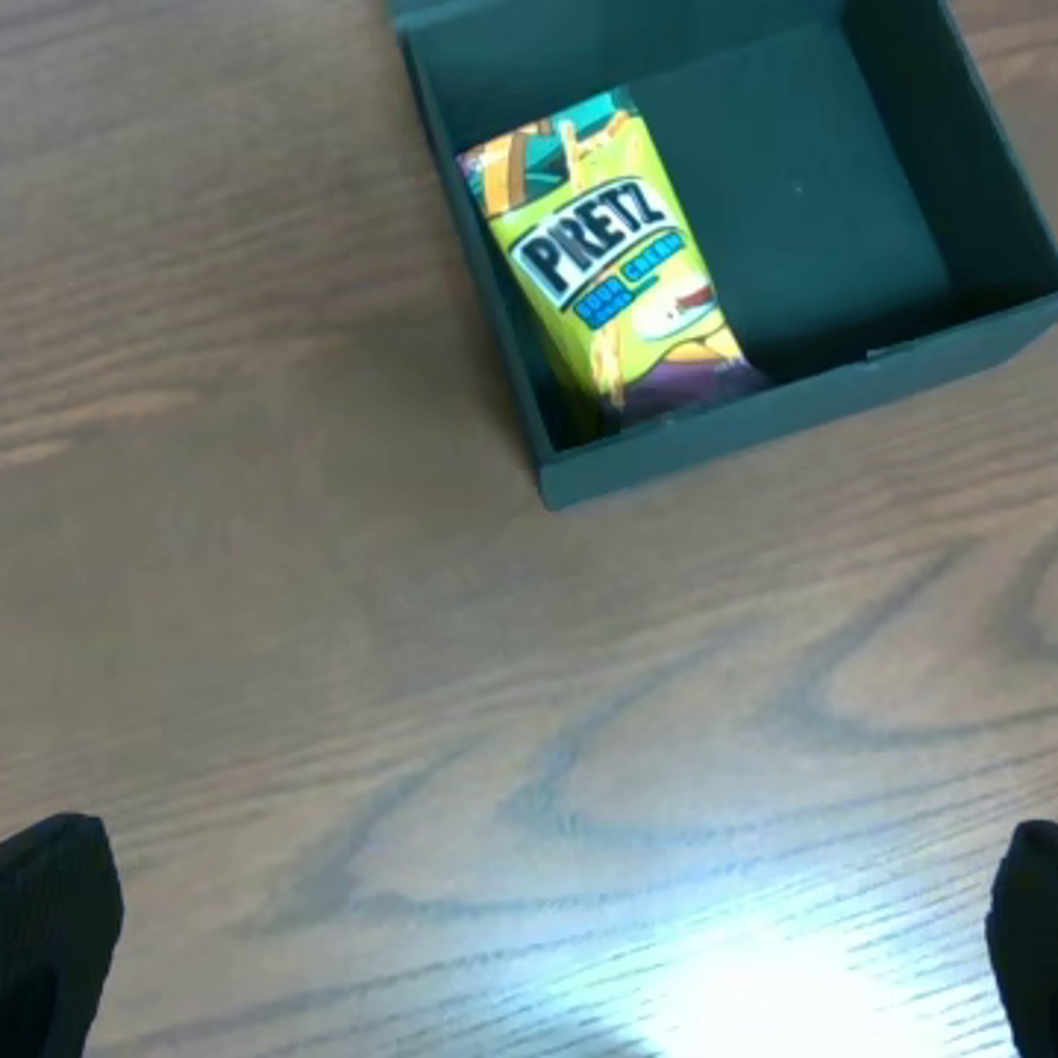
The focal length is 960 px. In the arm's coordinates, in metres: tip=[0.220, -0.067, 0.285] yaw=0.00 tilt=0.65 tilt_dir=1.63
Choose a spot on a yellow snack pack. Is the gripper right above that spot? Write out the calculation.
Yellow snack pack: pixel (568, 180)
Going straight down, the gripper lands at: (571, 757)
Gap right in the picture: about -0.002 m
Gap up in the picture: about 0.233 m
Picture right, in the arm's axes = (cos(yaw), sin(yaw)) = (cos(0.00), sin(0.00)) = (1.000, 0.000)
Picture up, in the arm's axes = (-sin(yaw), cos(yaw)) = (0.000, 1.000)
Move = gap right * picture right + gap up * picture up = -0.002 * (1.000, 0.000) + 0.233 * (0.000, 1.000) = (-0.002, 0.233) m
Goal = tip + move = (0.220, -0.067) + (-0.002, 0.233) = (0.218, 0.166) m
Distance to move = sqrt((-0.002)^2 + 0.233^2) = 0.233 m
Lined up (within 0.02 m)? 0.233 >= 0.02, so no
